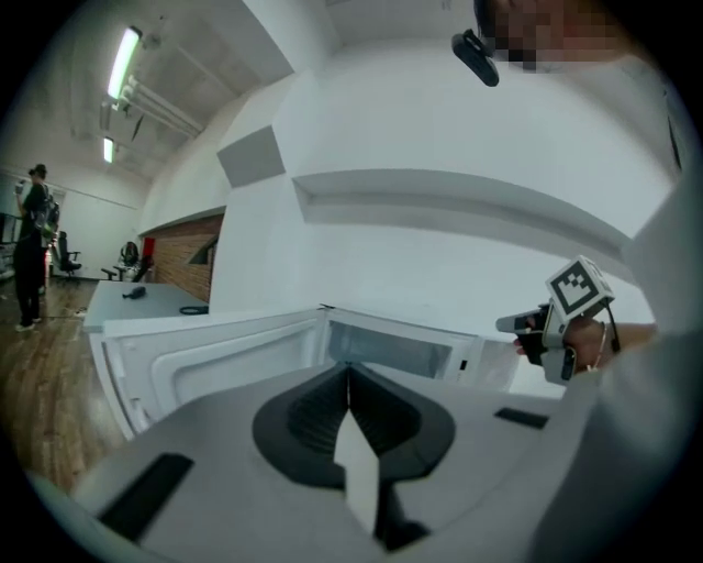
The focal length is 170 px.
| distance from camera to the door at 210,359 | 13.6 cm |
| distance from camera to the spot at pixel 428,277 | 58.4 cm |
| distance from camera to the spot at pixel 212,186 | 88.0 cm |
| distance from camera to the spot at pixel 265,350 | 23.4 cm |
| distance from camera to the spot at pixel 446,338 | 30.0 cm |
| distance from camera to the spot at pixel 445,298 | 56.1 cm |
